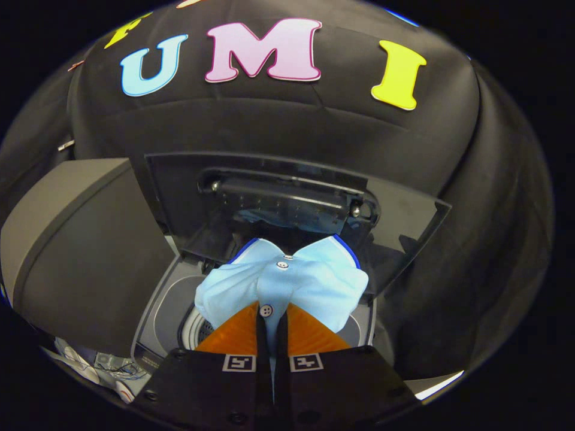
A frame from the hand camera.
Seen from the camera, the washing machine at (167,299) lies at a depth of 24.9 cm.
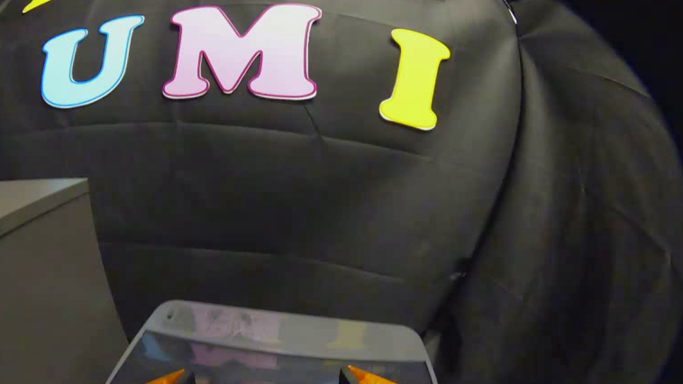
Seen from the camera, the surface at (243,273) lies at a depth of 63.1 cm.
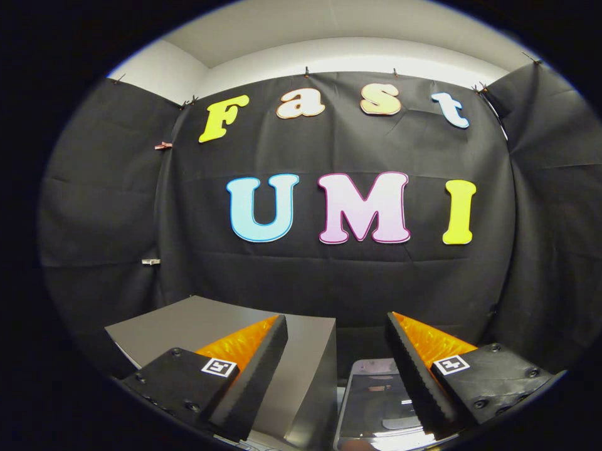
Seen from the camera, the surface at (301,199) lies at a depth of 77.7 cm.
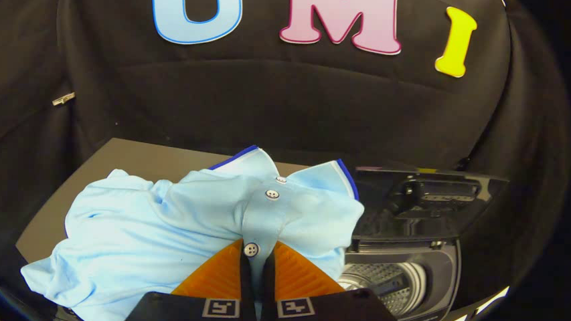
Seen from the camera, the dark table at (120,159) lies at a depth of 29.9 cm.
